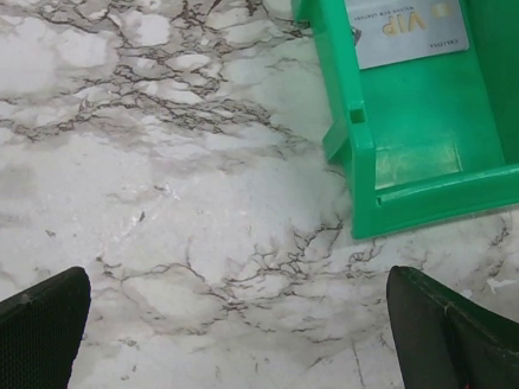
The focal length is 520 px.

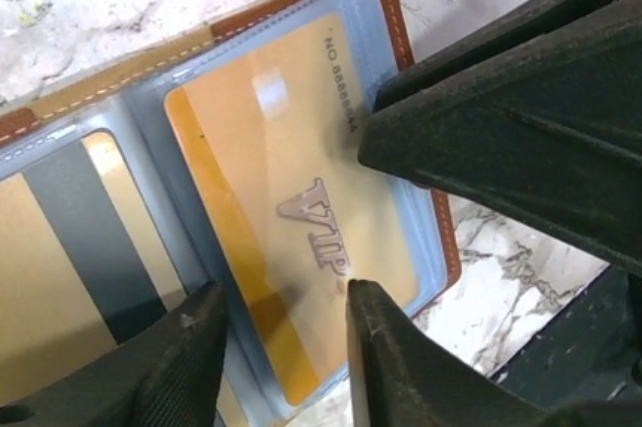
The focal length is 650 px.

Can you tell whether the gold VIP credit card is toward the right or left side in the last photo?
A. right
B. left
B. left
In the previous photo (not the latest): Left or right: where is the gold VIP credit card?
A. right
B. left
A. right
